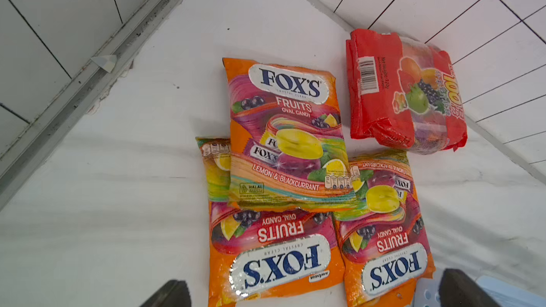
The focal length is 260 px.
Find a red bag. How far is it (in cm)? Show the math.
Location: (403, 88)
Opposite edges: (403, 37), (409, 150)
Size in pixels = sqrt((409 - 403)^2 + (150 - 37)^2) = 113 px
Real size ≈ 14.4 cm
Depth = focal length * real size / size in pixels = 260 * 14.4 / 113 = 33.1 cm
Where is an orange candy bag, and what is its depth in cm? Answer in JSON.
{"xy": [275, 254], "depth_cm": 23.4}
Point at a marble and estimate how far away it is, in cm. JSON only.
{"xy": [101, 229], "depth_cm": 21.5}
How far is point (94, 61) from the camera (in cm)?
25.8
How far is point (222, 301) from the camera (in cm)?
21.3
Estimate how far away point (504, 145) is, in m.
0.46
